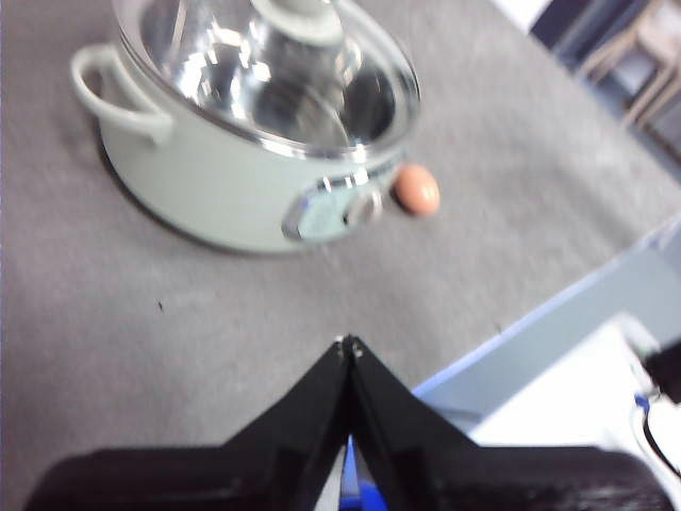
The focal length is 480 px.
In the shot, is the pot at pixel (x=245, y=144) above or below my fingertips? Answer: The pot at pixel (x=245, y=144) appears above the fingertips in the shot.
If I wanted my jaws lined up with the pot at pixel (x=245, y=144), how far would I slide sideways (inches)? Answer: 2.5 inches to the left to line up with the pot at pixel (x=245, y=144).
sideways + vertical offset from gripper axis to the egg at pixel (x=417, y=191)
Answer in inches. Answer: Aligning the claw with the egg at pixel (x=417, y=191) in the end effector's frame takes 2.9 inches to the right and 1.7 inches down.
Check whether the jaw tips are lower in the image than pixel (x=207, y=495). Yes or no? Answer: No.
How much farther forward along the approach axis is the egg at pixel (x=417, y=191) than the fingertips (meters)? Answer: I'd say 0.391 meters.
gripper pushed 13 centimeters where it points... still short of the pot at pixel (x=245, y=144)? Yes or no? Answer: Yes.
